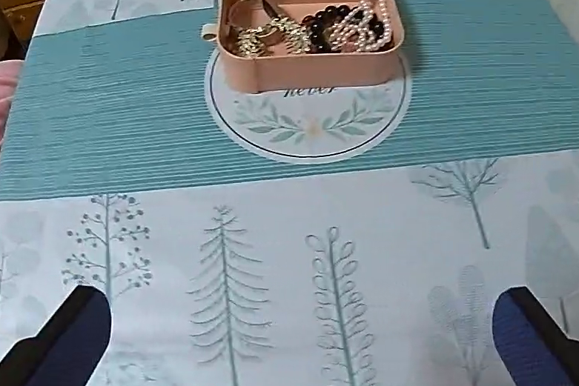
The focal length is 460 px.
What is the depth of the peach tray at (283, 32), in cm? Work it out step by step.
True span ~ 18.4 cm
Edge pixels: (218, 34), (403, 29)
Apparent span = sqrt((403 - 218)**2 + (34 - 29)**2) = 185 px
Depth = focal length * true span / apparent span = 460 * 18.4 / 185 = 45.8 cm
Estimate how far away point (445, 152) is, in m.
0.399
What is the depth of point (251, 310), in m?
0.333
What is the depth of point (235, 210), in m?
0.376
